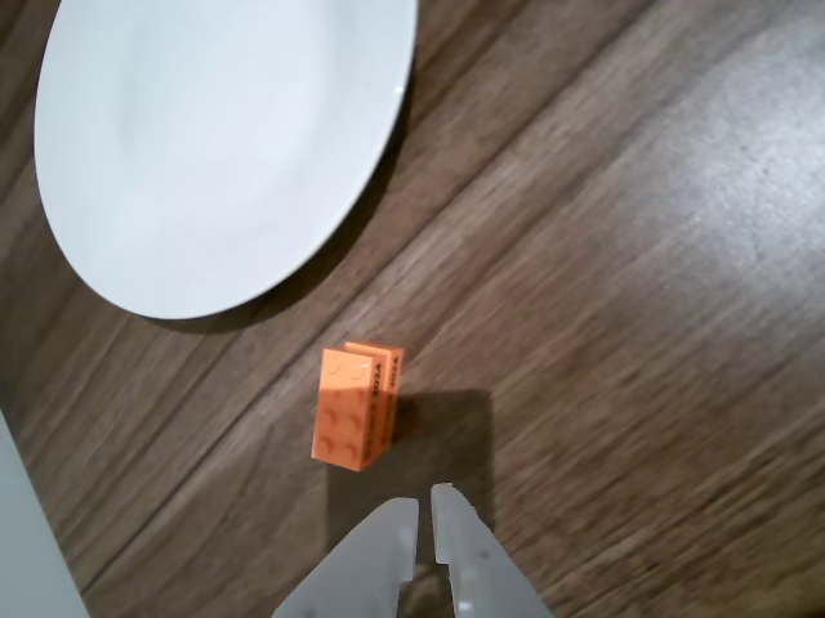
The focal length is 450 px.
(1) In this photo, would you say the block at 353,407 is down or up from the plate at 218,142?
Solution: down
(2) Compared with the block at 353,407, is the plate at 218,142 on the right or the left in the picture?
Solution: left
